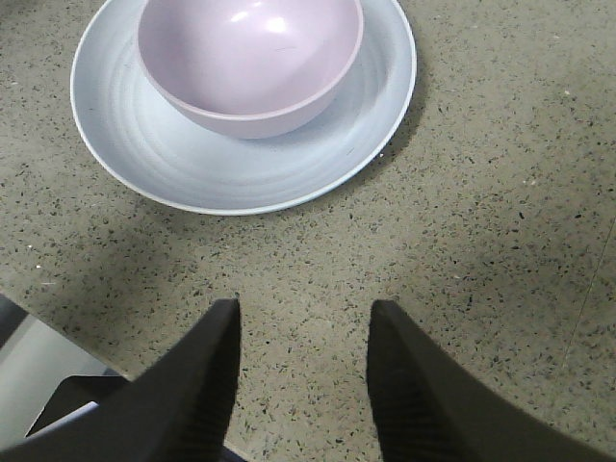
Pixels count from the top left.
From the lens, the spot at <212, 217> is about 29.4cm away.
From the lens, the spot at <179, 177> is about 29.3cm away.
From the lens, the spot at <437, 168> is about 30.1cm away.
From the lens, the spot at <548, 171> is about 29.7cm away.
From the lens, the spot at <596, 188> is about 29.0cm away.
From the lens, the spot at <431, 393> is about 7.7cm away.
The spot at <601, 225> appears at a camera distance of 28.0cm.
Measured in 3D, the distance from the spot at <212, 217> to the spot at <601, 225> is 23.1cm.
